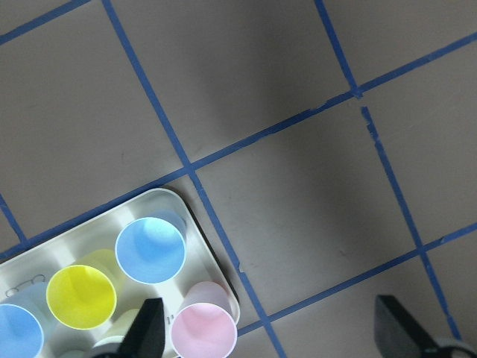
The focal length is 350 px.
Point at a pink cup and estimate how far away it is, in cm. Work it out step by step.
Position in the image: (204, 328)
Edges: (174, 319), (233, 319)
Apparent size = 233 - 174 = 59 px
True size ~ 6.9 cm
Distance from the camera = focal length * true size / apparent size = 350 * 6.9 / 59 = 40.9 cm
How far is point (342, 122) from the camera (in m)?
0.455
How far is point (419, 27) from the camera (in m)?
0.442
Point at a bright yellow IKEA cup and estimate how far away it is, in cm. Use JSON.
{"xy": [82, 296], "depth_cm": 43.1}
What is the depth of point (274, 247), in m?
0.475
